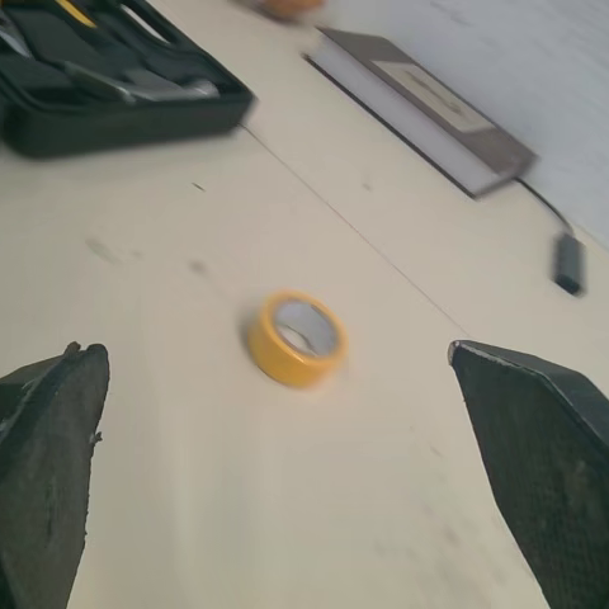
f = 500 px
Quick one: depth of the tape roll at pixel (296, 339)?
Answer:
Around 24.2 centimeters.
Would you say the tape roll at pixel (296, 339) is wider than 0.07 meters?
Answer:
no
